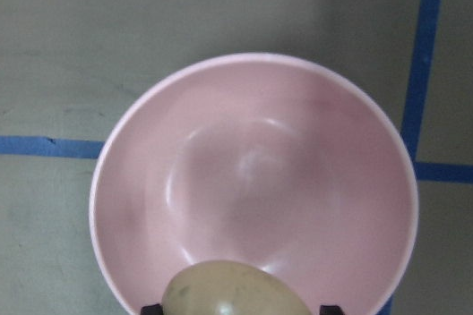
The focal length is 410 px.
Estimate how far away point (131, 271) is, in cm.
19.1
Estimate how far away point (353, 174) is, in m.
0.19
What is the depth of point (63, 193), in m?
0.23
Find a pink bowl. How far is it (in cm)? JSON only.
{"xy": [255, 159], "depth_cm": 21.5}
